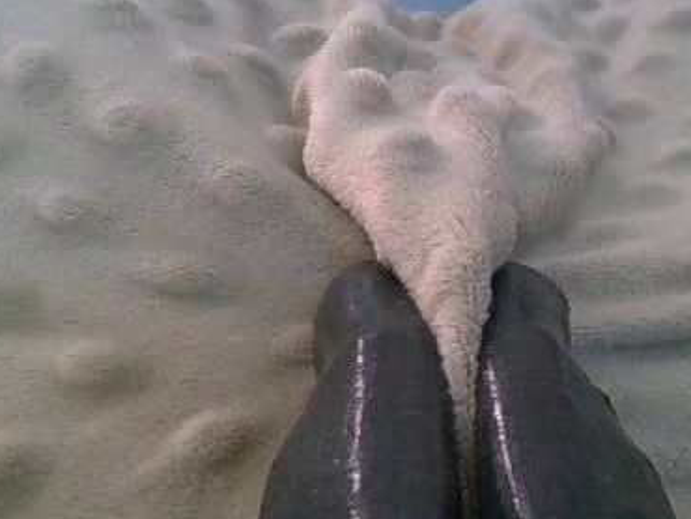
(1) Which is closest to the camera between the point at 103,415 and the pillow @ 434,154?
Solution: That would be the point at 103,415.
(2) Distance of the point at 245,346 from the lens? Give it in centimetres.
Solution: Depth: 9.6 centimetres.
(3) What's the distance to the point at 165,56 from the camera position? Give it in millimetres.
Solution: 126 millimetres or so.
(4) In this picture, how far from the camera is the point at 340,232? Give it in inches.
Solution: The depth is 4.2 inches.
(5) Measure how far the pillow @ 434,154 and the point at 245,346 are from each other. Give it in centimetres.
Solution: Approximately 3.7 centimetres.
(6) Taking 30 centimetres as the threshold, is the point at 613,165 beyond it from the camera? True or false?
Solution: False
